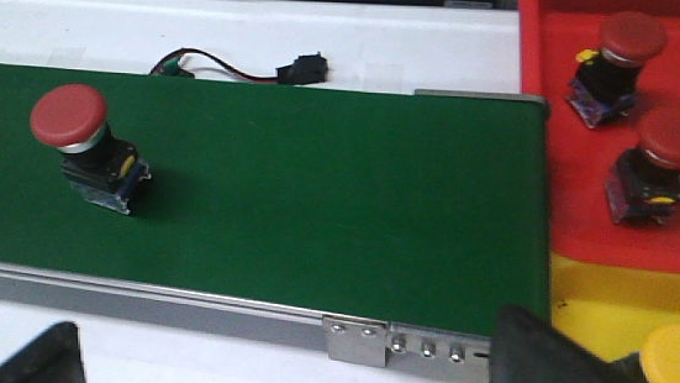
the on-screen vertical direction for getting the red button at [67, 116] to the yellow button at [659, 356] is down
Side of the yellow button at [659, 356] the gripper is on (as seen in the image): left
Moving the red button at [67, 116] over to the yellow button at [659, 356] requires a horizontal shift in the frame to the right.
